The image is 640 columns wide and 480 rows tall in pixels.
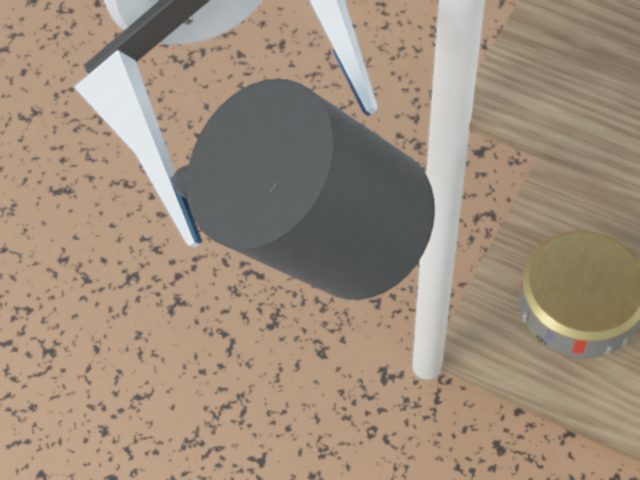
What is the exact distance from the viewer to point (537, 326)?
0.868 meters

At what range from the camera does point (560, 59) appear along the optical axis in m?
0.657

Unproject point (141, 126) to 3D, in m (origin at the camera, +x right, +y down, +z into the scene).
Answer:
(-0.080, -0.051, 0.580)

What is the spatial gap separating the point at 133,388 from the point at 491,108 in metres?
0.362

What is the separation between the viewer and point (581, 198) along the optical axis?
944 millimetres

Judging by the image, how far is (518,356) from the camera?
0.880 metres

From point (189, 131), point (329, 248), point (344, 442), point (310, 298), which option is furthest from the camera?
point (189, 131)

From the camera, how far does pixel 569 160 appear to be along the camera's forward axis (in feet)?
2.049

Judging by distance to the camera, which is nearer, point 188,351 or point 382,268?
point 382,268

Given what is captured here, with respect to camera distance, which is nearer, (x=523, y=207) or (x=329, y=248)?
(x=329, y=248)

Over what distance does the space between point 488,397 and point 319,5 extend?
40.5 cm

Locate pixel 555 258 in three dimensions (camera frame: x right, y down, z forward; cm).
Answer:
(16.0, 1.3, 87.8)

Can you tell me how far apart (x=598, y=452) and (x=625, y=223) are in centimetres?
17.7

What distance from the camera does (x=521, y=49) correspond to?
2.169 ft

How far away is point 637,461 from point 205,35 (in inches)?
16.60

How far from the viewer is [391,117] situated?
0.996 meters

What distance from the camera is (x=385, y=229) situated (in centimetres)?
50.4
